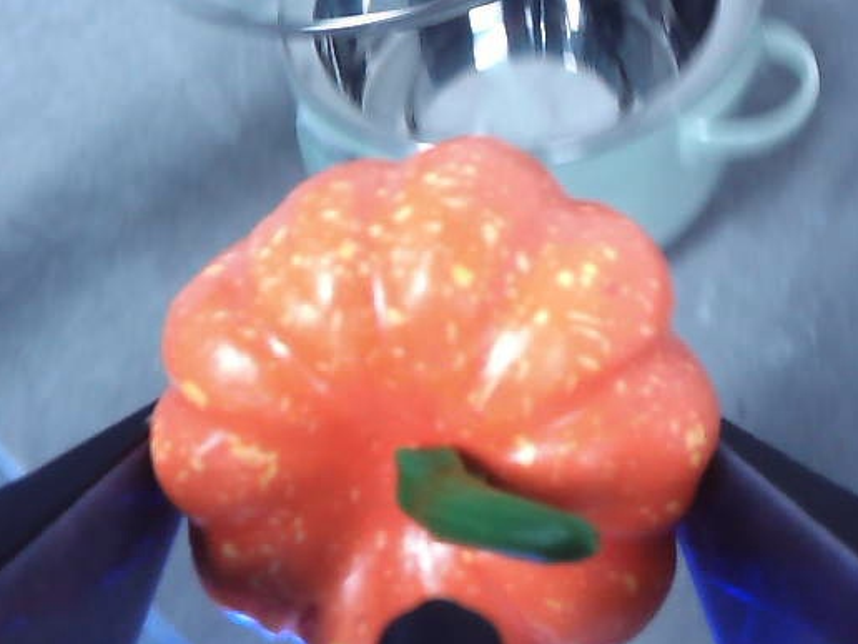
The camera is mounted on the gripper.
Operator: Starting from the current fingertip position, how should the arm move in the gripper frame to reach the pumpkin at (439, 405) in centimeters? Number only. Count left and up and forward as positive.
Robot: -0.1, 2.7, -4.3
